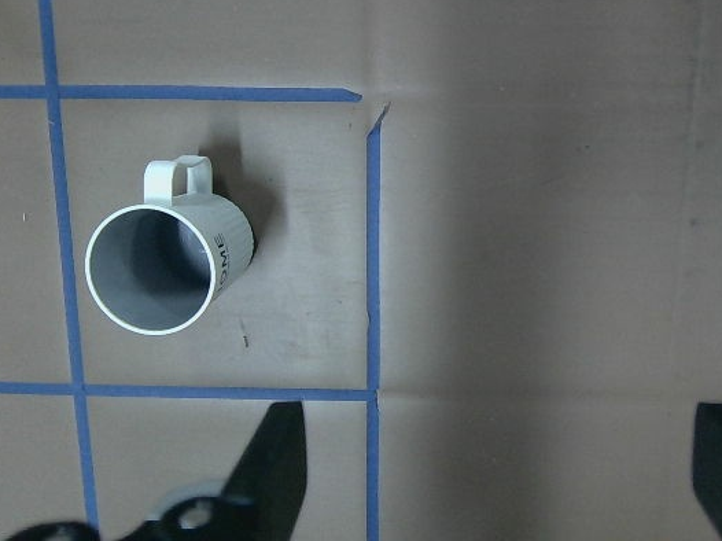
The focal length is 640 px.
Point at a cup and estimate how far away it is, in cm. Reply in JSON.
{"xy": [162, 256], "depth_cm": 48.7}
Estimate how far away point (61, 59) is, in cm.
46.7
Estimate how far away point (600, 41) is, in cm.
46.4
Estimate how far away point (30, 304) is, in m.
0.50
